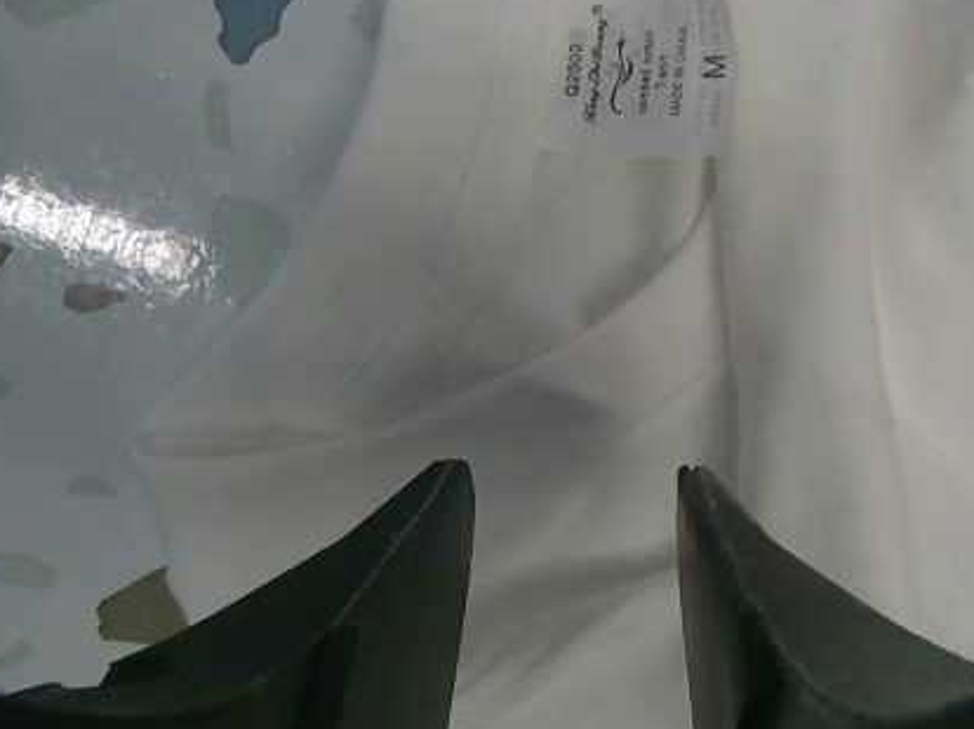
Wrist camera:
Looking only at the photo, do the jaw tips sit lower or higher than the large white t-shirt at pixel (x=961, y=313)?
lower
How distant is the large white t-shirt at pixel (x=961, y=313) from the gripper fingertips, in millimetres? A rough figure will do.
91
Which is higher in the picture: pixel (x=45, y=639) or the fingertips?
the fingertips
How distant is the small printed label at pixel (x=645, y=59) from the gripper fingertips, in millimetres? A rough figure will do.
71
